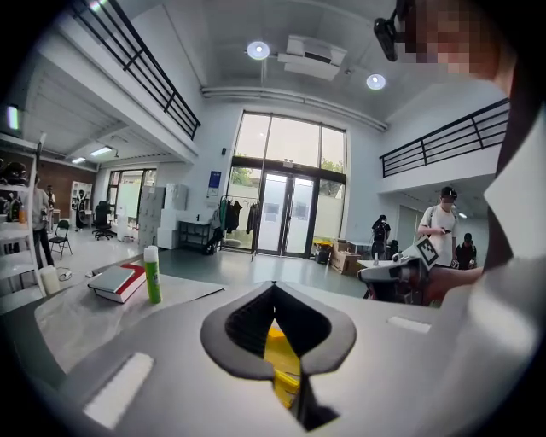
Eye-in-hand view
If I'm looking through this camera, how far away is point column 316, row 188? approximately 378 cm
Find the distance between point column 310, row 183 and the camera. approximately 380 cm
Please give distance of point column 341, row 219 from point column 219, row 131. approximately 470 cm
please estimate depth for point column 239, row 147 approximately 358 cm
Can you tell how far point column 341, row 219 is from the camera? approximately 383 cm
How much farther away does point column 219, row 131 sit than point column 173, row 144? approximately 95 cm
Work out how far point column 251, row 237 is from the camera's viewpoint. approximately 361 cm
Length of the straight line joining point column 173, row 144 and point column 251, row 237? approximately 313 cm
